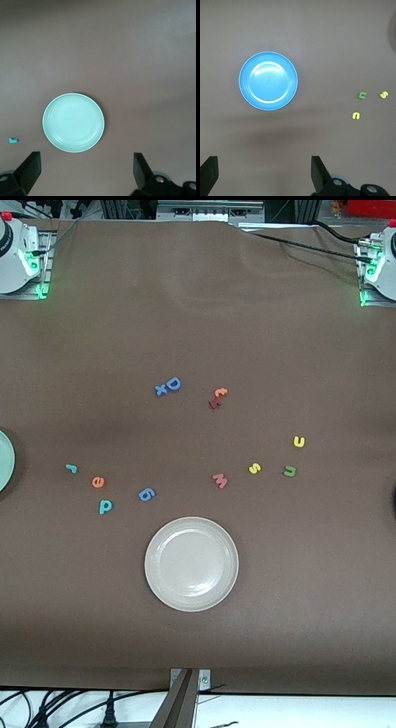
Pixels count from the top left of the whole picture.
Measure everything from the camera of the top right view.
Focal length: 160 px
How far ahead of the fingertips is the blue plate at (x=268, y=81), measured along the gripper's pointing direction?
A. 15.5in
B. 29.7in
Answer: A
